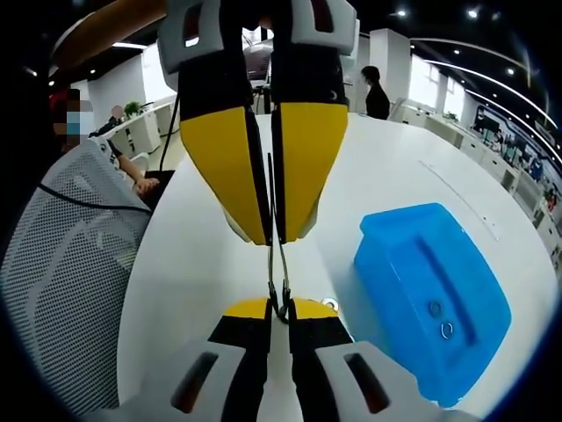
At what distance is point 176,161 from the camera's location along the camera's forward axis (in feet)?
6.99

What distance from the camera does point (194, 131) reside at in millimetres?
47

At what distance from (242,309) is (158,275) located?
125mm

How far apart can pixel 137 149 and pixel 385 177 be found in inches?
146.45

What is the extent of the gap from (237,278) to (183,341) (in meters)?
0.08

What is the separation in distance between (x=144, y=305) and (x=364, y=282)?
208 millimetres

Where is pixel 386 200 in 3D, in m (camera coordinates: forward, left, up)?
(0.244, -0.155, 0.022)

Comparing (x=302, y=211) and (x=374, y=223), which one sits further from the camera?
(x=374, y=223)

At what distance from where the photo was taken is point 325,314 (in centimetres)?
8.2

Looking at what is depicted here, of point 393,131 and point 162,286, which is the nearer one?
point 162,286

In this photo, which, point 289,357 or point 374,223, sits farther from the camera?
point 374,223

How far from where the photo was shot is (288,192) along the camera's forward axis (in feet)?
0.19

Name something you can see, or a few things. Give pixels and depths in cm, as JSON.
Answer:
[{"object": "blue container", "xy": [413, 255], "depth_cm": 16.5}]

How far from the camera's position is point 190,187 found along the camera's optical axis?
0.888 feet

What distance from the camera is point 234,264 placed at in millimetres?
169

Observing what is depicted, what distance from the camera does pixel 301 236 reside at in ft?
0.22

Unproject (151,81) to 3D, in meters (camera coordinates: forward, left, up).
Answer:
(2.682, 3.083, 3.149)

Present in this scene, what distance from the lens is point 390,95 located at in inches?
117.58
